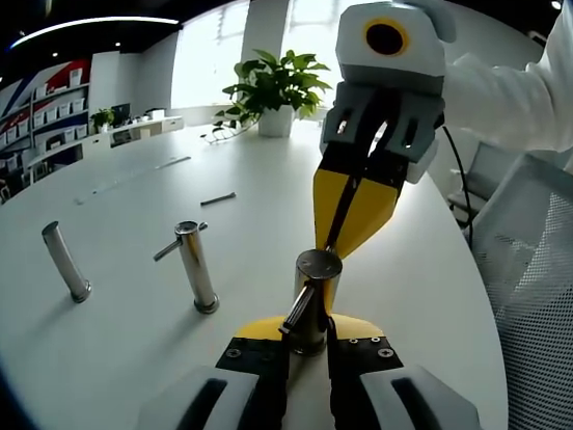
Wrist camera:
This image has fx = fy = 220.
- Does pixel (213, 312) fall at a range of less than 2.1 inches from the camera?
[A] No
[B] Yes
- A
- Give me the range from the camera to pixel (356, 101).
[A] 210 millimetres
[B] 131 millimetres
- B
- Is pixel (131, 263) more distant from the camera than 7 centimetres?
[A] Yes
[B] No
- A
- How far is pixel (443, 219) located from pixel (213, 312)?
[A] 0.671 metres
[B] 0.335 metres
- B
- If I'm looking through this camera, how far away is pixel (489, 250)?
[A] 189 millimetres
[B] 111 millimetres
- A
